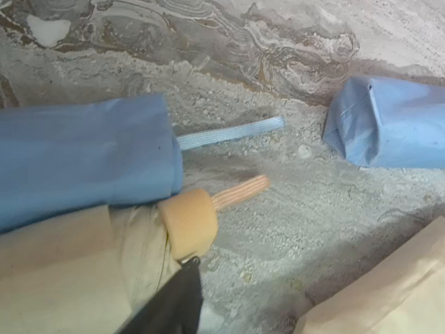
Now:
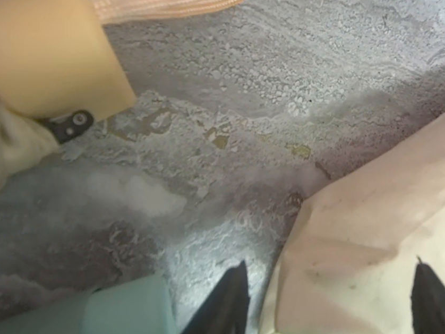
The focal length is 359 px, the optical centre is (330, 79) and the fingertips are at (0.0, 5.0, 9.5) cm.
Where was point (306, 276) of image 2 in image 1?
out of view
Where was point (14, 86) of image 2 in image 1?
[179, 244]
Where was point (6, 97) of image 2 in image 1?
[175, 250]
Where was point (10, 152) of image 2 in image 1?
[167, 278]
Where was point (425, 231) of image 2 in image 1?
[373, 332]
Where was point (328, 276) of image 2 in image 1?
out of view
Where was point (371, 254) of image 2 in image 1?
out of view
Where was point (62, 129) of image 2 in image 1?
[185, 266]
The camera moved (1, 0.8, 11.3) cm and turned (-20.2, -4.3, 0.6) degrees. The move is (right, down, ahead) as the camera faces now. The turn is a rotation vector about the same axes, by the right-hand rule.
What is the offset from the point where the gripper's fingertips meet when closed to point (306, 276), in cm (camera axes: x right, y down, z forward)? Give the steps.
Match in image 1: out of view, so can't triangulate
Depth by eye ≈ 11.6 cm
Right of the camera ≈ -0.8 cm
Down from the camera ≈ 6.0 cm
Offset = (right, down, depth) - fingertips = (-0.8, 6.0, 11.6) - (0.0, 5.0, 9.5) = (-0.8, 1.0, 2.1) cm
Between the fingers? maybe
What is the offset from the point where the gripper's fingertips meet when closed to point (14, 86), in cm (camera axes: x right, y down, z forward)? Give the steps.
Match in image 1: (179, 244)
Lens distortion: small
Corrected for the turn = (179, 244) rotated by (20.2, 4.3, -0.6) degrees = (223, 106)
Shift in x = 223 - 14 = 209 px
Pixels from centre = 223 - 330 = -107 px
Depth = (focal length × move right - pixels from centre × move ahead) / shift = (359 × 1 - (-107) × 11.3) / 209 = (359 - (-1209.1)) / 209 = 1568.1 / 209 = 7.5 cm
Right of the camera = (x - centre x) × depth / focal length = (14 - 330) × 7.5 / 359 = -6.6 cm
Down from the camera = (y - centre y) × depth / focal length = (86 - 79) × 7.5 / 359 = 0.1 cm
Offset = (right, down, depth) - fingertips = (-6.6, 0.1, 7.5) - (0.0, 5.0, 9.5) = (-6.6, -4.9, -2.0) cm
Between the fingers? no
